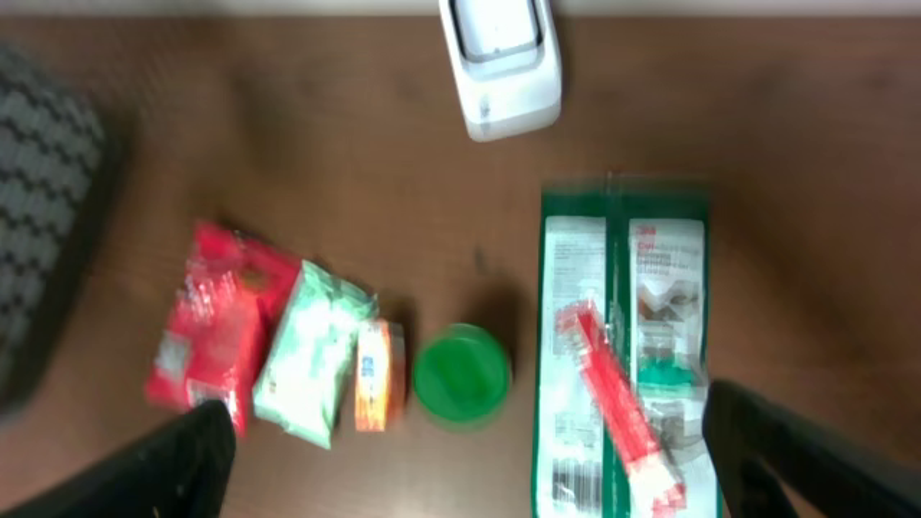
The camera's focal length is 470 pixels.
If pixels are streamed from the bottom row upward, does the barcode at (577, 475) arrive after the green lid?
no
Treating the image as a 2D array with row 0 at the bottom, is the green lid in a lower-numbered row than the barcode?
no
